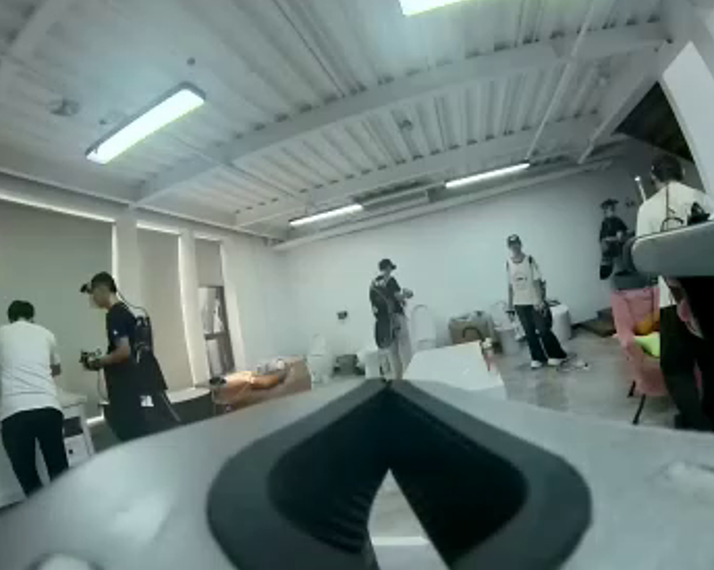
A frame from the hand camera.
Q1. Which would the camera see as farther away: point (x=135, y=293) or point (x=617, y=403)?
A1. point (x=135, y=293)

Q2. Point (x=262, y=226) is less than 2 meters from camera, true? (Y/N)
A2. N

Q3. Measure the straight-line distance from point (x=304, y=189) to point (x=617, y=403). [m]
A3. 4.23

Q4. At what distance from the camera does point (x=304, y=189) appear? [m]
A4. 4.21

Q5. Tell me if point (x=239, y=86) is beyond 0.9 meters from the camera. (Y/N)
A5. Y

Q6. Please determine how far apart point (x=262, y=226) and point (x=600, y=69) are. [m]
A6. 5.24

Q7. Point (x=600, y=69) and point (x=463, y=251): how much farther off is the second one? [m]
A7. 2.90

